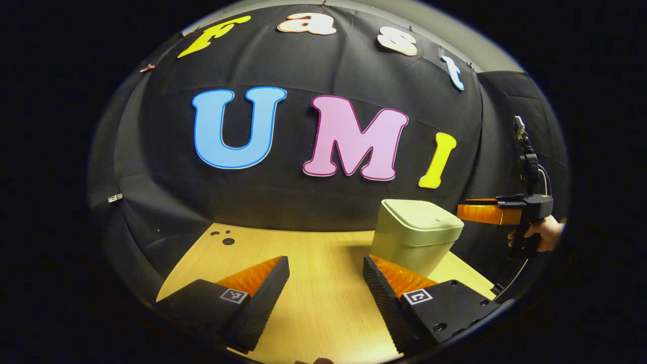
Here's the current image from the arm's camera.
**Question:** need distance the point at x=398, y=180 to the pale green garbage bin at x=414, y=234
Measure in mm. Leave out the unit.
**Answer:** 372

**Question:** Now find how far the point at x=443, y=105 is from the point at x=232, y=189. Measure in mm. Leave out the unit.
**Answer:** 965

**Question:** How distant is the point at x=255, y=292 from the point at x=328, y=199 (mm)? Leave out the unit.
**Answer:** 537

